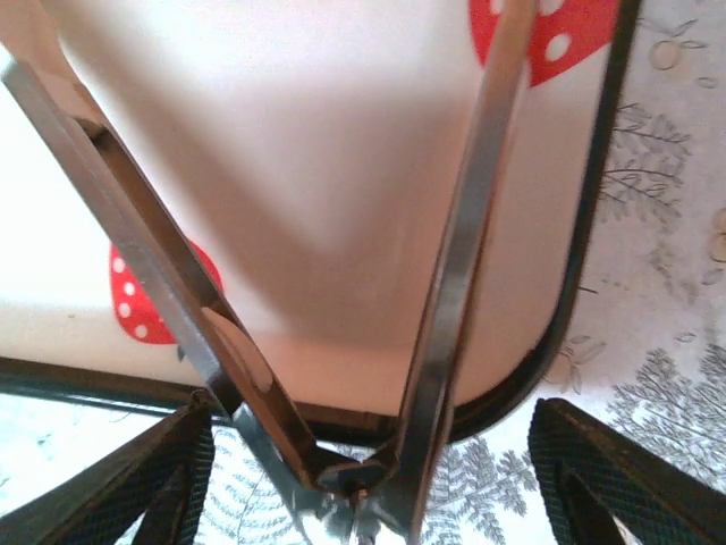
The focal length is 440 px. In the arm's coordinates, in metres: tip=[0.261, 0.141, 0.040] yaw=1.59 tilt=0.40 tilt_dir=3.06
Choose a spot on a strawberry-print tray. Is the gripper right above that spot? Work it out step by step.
Strawberry-print tray: at (296, 131)
Spot straight below the gripper: (369, 384)
Error right in the picture ≈ -0.018 m
Error up in the picture ≈ 0.069 m
Picture right, in the arm's axes = (cos(yaw), sin(yaw)) = (cos(1.59), sin(1.59)) = (-0.019, 1.000)
Picture up, in the arm's axes = (-sin(yaw), cos(yaw)) = (-1.000, -0.019)
Move = error right × picture right + error up × picture up = -0.018 × (-0.019, 1.000) + 0.069 × (-1.000, -0.019) = (-0.069, -0.019) m
Target = tip + move = (0.261, 0.141) + (-0.069, -0.019) = (0.192, 0.122) m
Length of the move = √((-0.069)² + (-0.019)²) = 0.072 m
Lined up (within 0.02 m)? 0.072 ≥ 0.02, so no
